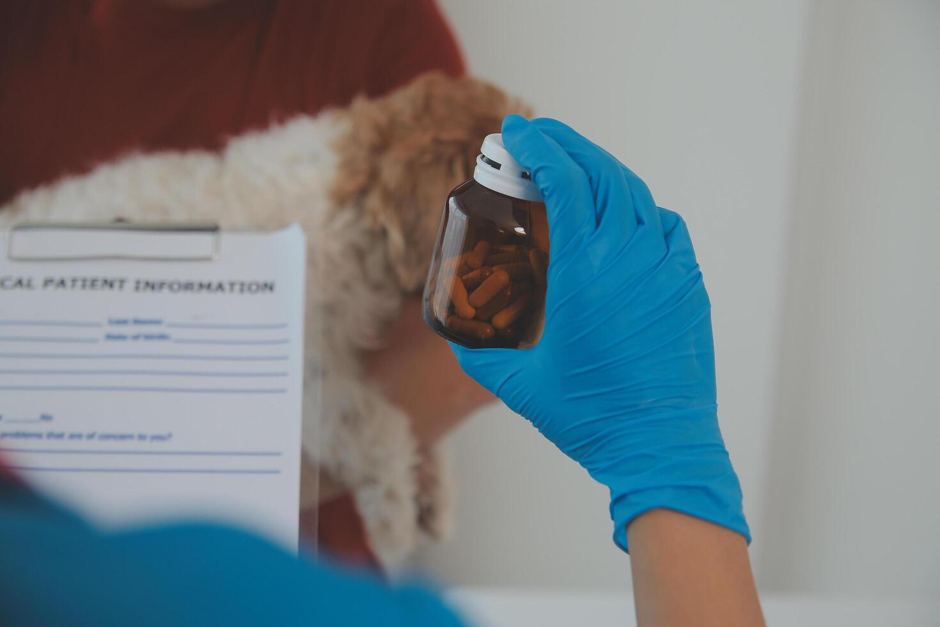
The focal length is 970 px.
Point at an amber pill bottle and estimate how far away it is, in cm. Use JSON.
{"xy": [491, 258], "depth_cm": 40.5}
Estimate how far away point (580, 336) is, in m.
0.422
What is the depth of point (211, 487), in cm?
48.8
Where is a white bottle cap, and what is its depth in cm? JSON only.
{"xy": [504, 171], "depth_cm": 41.3}
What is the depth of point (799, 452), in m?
0.736
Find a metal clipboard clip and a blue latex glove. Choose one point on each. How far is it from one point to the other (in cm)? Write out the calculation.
Metal clipboard clip: at (114, 240), depth ≈ 51.4 cm
Blue latex glove: at (617, 338), depth ≈ 42.2 cm
Difference across the image ≈ 25.7 cm
Depth difference = 51.4 - 42.2 = 9.2 cm
Straight-line distance = √(difference across the image² + depth difference²) = √(25.7² + 9.2²) = 27.3 cm
